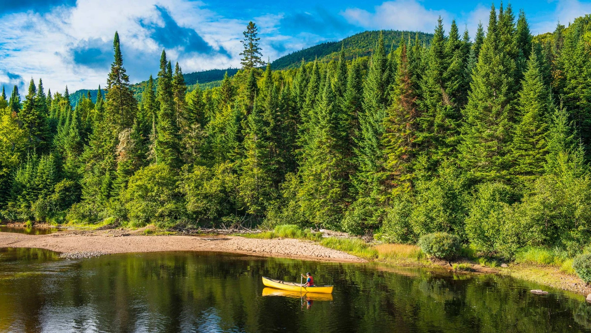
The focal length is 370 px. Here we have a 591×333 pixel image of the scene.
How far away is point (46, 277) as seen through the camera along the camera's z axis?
3070 cm

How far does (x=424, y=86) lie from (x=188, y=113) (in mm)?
48752

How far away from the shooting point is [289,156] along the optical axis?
7006 centimetres

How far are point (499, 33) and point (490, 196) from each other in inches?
1436

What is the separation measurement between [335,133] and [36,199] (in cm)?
6040

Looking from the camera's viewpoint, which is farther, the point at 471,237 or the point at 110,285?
the point at 471,237

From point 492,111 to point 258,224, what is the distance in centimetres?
3687

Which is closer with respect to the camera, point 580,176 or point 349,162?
point 580,176

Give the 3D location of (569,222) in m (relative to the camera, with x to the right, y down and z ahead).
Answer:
(24.21, 4.91, 32.50)

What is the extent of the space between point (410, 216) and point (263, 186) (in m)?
27.3

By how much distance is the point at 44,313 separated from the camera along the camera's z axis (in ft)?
74.4

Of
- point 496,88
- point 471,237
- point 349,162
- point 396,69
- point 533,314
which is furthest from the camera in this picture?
point 396,69

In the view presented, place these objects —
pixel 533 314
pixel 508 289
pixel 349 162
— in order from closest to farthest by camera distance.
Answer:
pixel 533 314 < pixel 508 289 < pixel 349 162

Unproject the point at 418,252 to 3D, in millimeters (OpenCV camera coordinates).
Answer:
(12610, 8769, 37594)

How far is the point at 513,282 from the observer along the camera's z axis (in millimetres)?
29531

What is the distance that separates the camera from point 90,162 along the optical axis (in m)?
77.1

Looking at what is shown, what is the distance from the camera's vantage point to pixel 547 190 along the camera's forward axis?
34.2 meters

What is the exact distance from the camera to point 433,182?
41.6 metres

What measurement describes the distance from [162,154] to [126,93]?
22.7 meters

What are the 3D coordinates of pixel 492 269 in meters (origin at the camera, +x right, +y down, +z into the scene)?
(17.99, 9.37, 33.53)

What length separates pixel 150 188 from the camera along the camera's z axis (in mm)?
59125

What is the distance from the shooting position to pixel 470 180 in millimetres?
44000

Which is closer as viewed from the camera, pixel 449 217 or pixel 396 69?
pixel 449 217
